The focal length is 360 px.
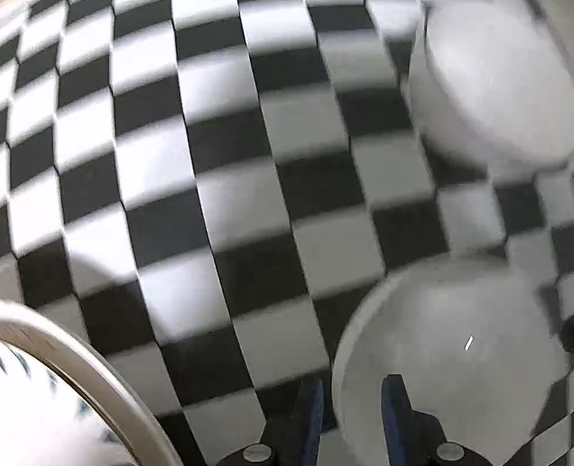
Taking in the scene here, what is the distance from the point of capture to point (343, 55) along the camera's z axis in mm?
213

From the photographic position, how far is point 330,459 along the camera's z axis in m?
0.182

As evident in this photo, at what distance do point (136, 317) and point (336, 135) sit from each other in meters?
0.155

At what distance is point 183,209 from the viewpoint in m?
0.195

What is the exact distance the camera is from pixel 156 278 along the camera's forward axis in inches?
7.45

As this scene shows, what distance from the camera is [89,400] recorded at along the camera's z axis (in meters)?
0.139

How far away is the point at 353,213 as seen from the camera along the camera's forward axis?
0.658ft

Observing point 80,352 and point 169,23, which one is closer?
point 80,352

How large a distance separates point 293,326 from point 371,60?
178 mm

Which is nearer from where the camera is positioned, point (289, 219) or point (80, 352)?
point (80, 352)

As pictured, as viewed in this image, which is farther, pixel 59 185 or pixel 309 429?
pixel 59 185

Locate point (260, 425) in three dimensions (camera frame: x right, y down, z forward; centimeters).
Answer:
(-1.9, 10.9, 18.2)

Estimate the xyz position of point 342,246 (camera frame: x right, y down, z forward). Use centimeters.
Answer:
(3.1, 0.7, 19.8)

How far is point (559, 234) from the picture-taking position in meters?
0.212

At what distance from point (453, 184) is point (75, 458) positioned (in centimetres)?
29.1

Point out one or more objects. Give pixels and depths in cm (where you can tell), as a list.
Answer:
- white bowl [438,362]
- checkered worktop [162,178]: 19.6 cm

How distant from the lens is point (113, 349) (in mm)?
183

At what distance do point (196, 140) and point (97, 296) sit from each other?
10.6 centimetres
